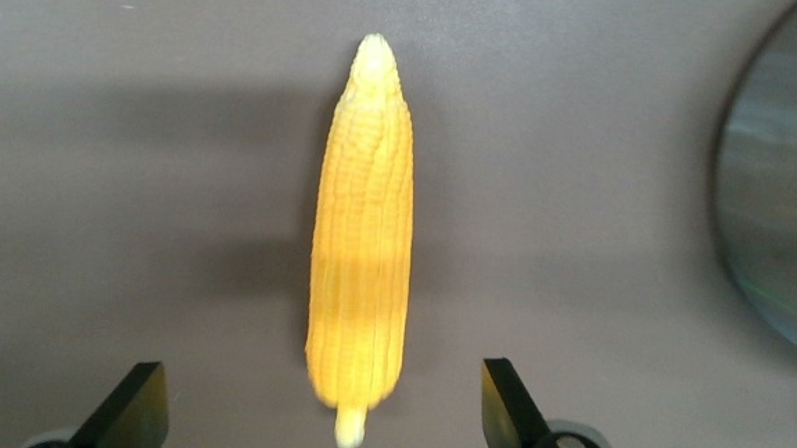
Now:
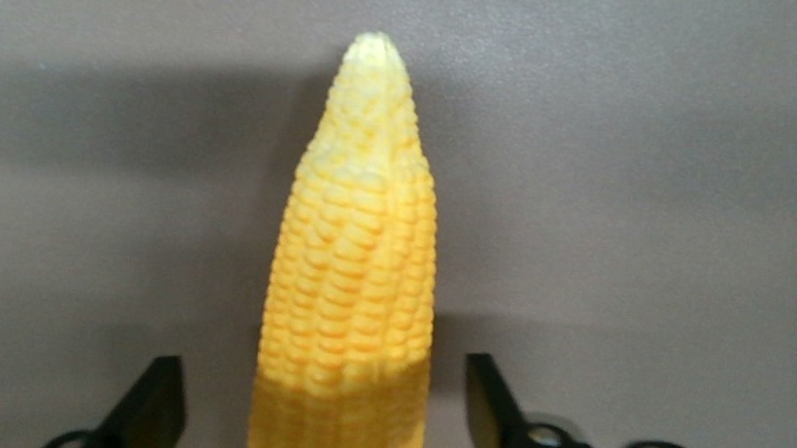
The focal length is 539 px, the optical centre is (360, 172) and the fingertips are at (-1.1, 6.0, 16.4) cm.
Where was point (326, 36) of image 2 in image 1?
[346, 37]
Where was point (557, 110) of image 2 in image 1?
[485, 73]
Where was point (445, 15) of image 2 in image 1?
[416, 20]
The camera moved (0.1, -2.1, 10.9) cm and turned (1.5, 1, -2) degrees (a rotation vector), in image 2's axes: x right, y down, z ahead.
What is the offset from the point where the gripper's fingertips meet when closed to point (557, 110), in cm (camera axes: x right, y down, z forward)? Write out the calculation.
In image 1: (485, 73)
Lens distortion: small
With the camera's turn undone = (485, 73) rotated by (-1.5, -1, 2) degrees = (478, 92)
Disparity in x = 478 - 557 = -79 px
Pixels from centre = 478 - 360 = 118 px
Depth = (focal length × move right - pixels from centre × move ahead) / disparity = (539 × 0.1 - 118 × 10.9) / (-79) = (53.9 - 1286.2) / (-79) = -1232.3 / (-79) = 15.6 cm
Right of the camera = (x - centre x) × depth / focal length = (557 - 360) × 15.6 / 539 = 5.7 cm
Down from the camera = (y - centre y) × depth / focal length = (110 - 172) × 15.6 / 539 = -1.8 cm
From the fingertips = (right, down, depth) - fingertips = (5.7, -1.8, 15.6) - (-1.1, 6.0, 16.4) = (6.8, -7.8, -0.8) cm
Between the fingers? no
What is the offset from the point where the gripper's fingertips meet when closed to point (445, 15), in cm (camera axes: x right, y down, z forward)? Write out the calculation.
In image 1: (416, 20)
Lens distortion: small
With the camera's turn undone = (416, 20) rotated by (-1.5, -1, 2) degrees = (411, 37)
Disparity in x = 411 - 445 = -34 px
Pixels from centre = 411 - 360 = 51 px
Depth = (focal length × move right - pixels from centre × move ahead) / disparity = (539 × 0.1 - 51 × 10.9) / (-34) = (53.9 - 555.9) / (-34) = -502 / (-34) = 14.8 cm
Right of the camera = (x - centre x) × depth / focal length = (445 - 360) × 14.8 / 539 = 2.3 cm
Down from the camera = (y - centre y) × depth / focal length = (15 - 172) × 14.8 / 539 = -4.3 cm
From the fingertips = (right, down, depth) - fingertips = (2.3, -4.3, 14.8) - (-1.1, 6.0, 16.4) = (3.4, -10.3, -1.6) cm
Between the fingers? no
